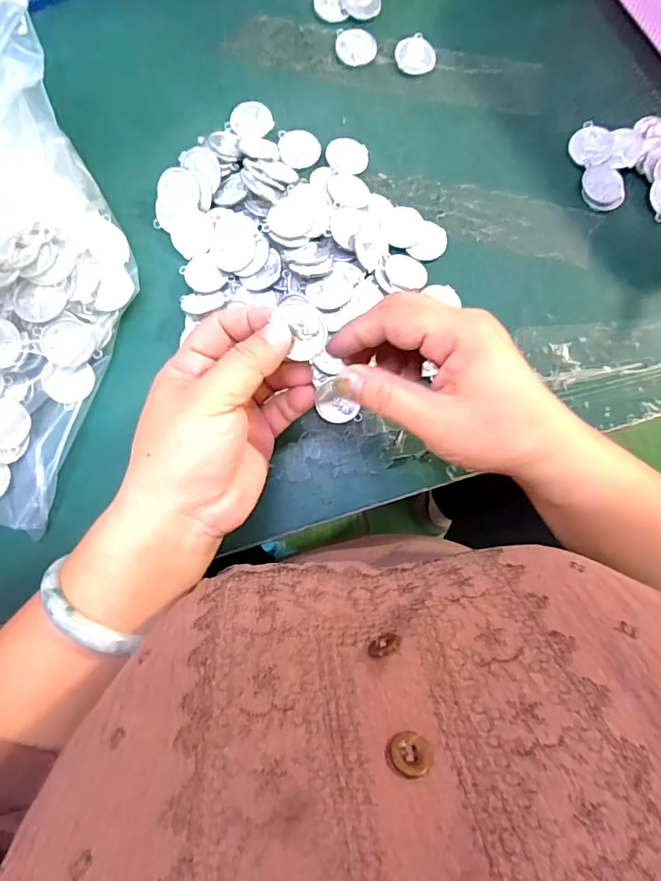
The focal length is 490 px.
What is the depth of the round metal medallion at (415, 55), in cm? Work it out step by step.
Opposite edges: (417, 33), (416, 76)
Real size ~ 3.2 cm
Size in the image = sqrt((417 - 416)**2 + (76 - 33)**2) = 43 px
Distance from the camera = focal length * real size / size in the image = 490 * 3.2 / 43 = 36.5 cm
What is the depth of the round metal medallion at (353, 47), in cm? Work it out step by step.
Opposite edges: (334, 47), (377, 47)
Real size ~ 3.2 cm
Size in the image = 377 - 334 = 43 px
Distance from the camera = focal length * real size / size in the image = 490 * 3.2 / 43 = 36.5 cm
